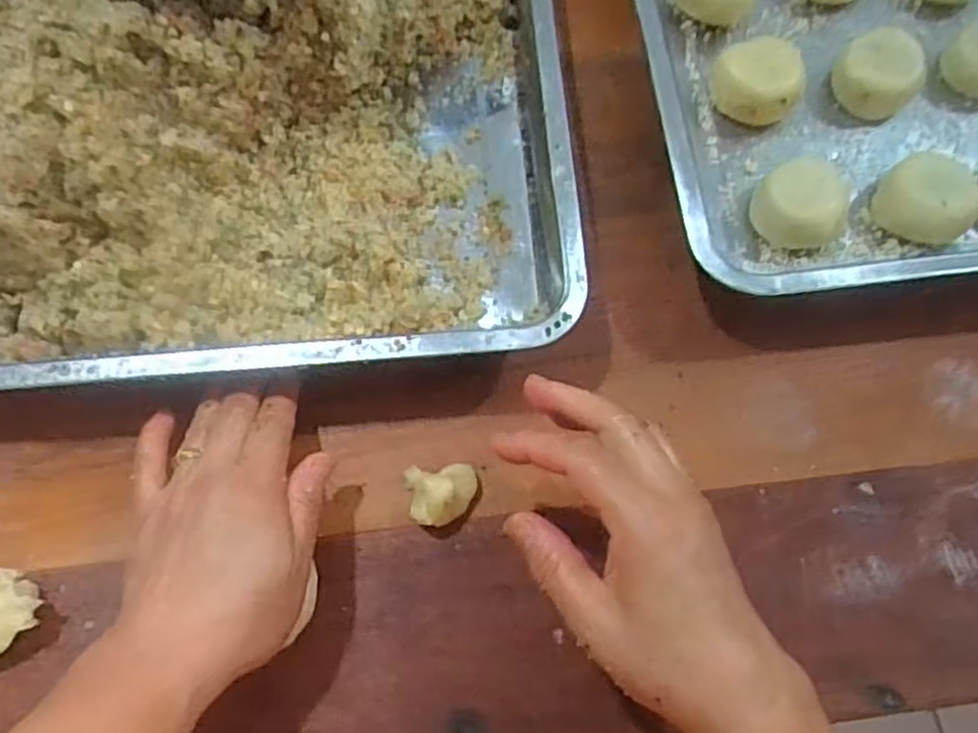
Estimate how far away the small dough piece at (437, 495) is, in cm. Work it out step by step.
Edges: (405, 485), (479, 485)
Actual size ≈ 3.9 cm
Apparent size = 479 − 405 = 74 px
Focal length ≈ 750 px
Distance from the camera = focal length × actual size ÷ apparent size = 750 × 3.9 ÷ 74 = 39.5 cm
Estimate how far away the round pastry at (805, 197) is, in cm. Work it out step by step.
Edges: (749, 203), (850, 203)
Actual size ≈ 6.0 cm
Apparent size = 850 − 749 = 101 px
Distance from the camera = focal length × actual size ÷ apparent size = 750 × 6.0 ÷ 101 = 44.6 cm
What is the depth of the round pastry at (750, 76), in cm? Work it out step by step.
Edges: (708, 81), (805, 81)
Actual size ≈ 6.1 cm
Apparent size = 805 − 708 = 97 px
Distance from the camera = focal length × actual size ÷ apparent size = 750 × 6.1 ÷ 97 = 47.2 cm
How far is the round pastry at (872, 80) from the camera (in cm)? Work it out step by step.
Edges: (830, 75), (926, 75)
Actual size ≈ 6.1 cm
Apparent size = 926 − 830 = 96 px
Distance from the camera = focal length × actual size ÷ apparent size = 750 × 6.1 ÷ 96 = 47.7 cm
